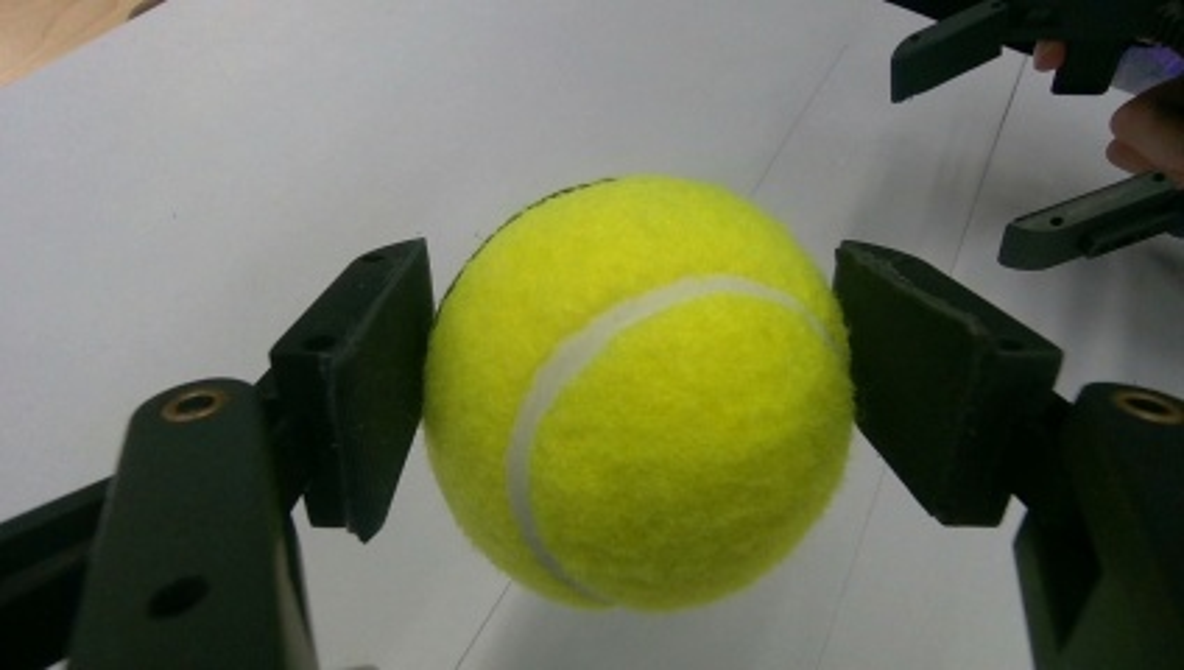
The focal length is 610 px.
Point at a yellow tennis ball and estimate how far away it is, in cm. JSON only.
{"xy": [635, 389], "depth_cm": 7.7}
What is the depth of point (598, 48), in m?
0.321
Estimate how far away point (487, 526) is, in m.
0.089
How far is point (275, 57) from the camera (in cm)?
28.5
